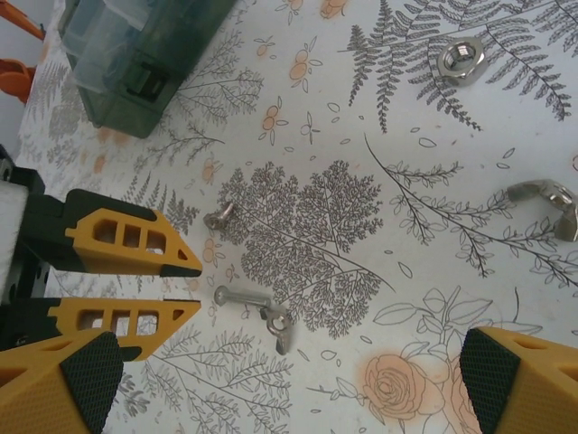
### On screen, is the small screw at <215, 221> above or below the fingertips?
In the frame, the small screw at <215, 221> is above the fingertips.

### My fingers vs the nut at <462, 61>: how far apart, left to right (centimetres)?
In the left-right direction, the nut at <462, 61> is displaced from the claw by 7.8 cm to the right.

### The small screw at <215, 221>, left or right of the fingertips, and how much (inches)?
Measured left/right from the fingertips, the small screw at <215, 221> sits 2.0 in to the left.

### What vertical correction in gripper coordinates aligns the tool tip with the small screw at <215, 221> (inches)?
For the arm to point straight at the small screw at <215, 221>, its up/down shift in gripper coordinates is 1.4 in down.

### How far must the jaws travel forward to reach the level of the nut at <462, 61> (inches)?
Only counting the approach direction, the nut at <462, 61> is forward of the fingertip plane by 4.2 in.

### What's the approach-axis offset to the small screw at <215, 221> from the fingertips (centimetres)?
To be level with the small screw at <215, 221>, the gripper must still advance 14.1 cm.

